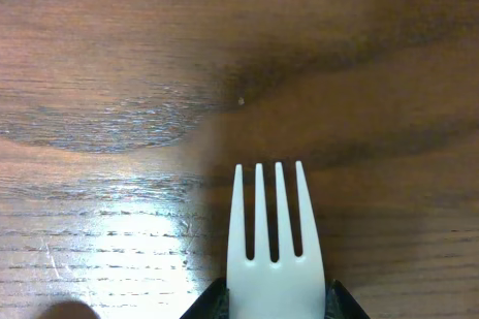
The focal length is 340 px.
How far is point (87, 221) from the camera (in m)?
0.091
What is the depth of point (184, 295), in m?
0.097
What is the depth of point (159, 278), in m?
0.096
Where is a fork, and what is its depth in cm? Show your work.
Location: (276, 288)
Edges: (227, 268), (322, 263)
Apparent span = sqrt((322 - 227)^2 + (268 - 263)^2) = 95 px
Real span: about 2.6 cm
Depth = focal length * real span / apparent span = 340 * 2.6 / 95 = 9.3 cm
